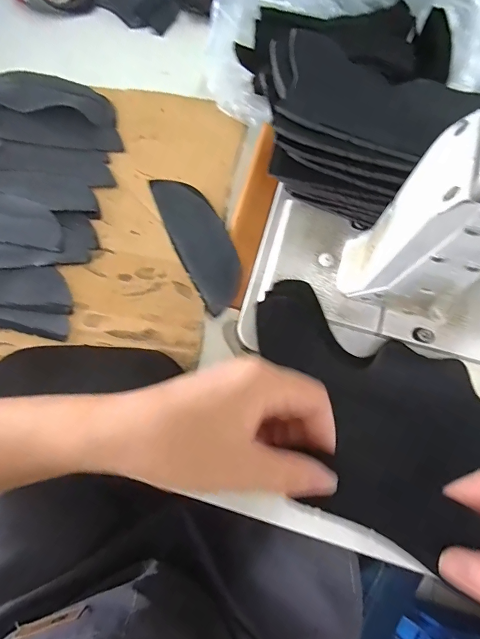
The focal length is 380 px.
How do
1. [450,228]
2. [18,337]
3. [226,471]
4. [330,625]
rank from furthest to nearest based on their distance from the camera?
[330,625], [18,337], [450,228], [226,471]

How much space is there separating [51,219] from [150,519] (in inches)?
13.24

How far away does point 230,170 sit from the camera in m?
0.387

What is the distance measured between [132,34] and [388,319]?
476 millimetres

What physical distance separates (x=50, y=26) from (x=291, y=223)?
1.406 ft

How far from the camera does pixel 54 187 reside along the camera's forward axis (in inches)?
14.29

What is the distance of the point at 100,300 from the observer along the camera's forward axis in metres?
0.319

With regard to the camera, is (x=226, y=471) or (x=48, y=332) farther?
(x=48, y=332)

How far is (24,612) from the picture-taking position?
0.352 meters

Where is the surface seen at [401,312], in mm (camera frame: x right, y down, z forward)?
(131, -6, 308)

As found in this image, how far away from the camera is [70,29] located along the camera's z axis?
48.1 centimetres

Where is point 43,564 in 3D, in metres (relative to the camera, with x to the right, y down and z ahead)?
(-0.195, 0.243, 0.375)

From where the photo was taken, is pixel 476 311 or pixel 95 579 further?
pixel 95 579

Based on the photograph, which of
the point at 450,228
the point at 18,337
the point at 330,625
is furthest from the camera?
the point at 330,625

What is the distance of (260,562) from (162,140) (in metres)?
0.455

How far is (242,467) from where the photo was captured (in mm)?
171

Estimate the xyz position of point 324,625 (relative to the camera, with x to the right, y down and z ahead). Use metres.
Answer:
(0.079, 0.286, 0.353)

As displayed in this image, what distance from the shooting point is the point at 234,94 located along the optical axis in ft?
1.332

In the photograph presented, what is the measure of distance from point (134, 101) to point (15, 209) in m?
0.173

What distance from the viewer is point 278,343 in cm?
27.9

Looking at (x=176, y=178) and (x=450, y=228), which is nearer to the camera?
(x=450, y=228)

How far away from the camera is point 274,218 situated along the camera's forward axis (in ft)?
1.125

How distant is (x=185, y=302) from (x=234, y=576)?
299 millimetres
